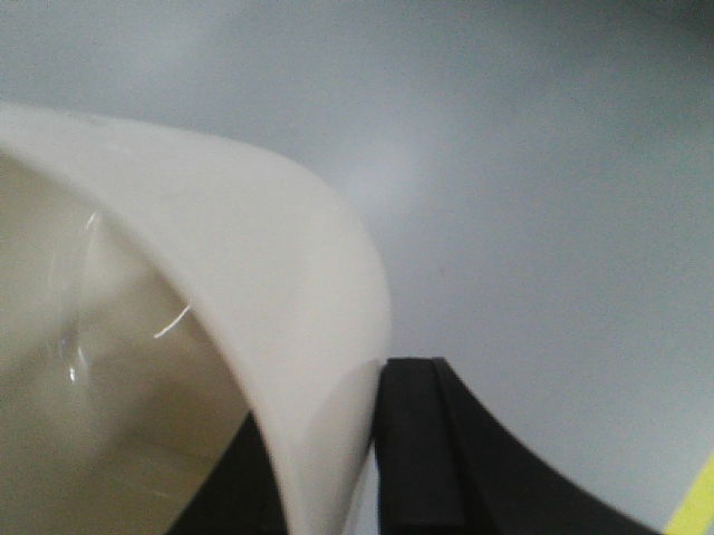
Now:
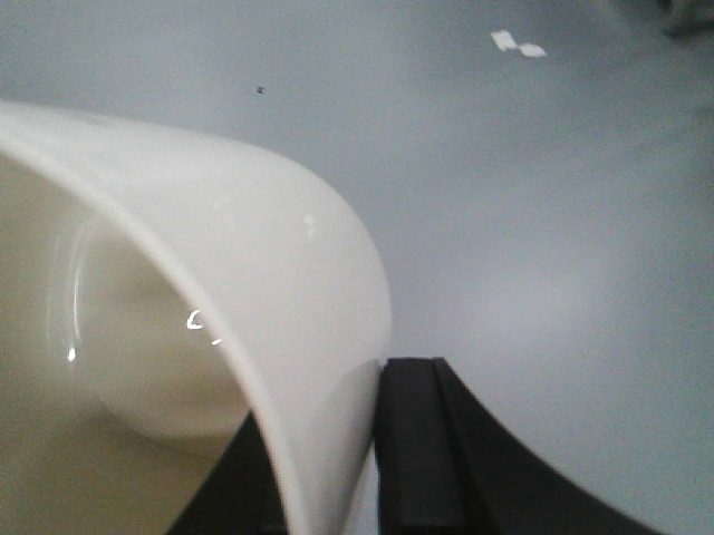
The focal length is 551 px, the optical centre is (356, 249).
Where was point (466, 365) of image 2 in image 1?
[464, 350]
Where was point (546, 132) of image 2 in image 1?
[540, 121]
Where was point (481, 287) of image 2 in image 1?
[477, 274]
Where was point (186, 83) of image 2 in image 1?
[182, 76]
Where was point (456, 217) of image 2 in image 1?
[452, 206]
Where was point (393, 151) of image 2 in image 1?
[389, 141]
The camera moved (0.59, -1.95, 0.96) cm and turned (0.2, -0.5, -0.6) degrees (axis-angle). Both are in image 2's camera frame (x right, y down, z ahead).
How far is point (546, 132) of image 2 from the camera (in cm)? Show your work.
Match in image 1: (540, 121)
Lens distortion: small
Corrected for the turn = (540, 121) rotated by (-0.2, 0.5, 0.6) degrees = (547, 125)
Disparity in y = 125 - 132 = -7 px, too small to triangulate
Depth ≈ 139.9 cm
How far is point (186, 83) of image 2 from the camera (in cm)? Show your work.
Match in image 1: (182, 76)
Lens distortion: small
Corrected for the turn = (182, 76) rotated by (-0.2, 0.5, 0.6) degrees = (189, 77)
Disparity in y = 77 - 83 = -6 px, too small to triangulate
Depth ≈ 159.6 cm
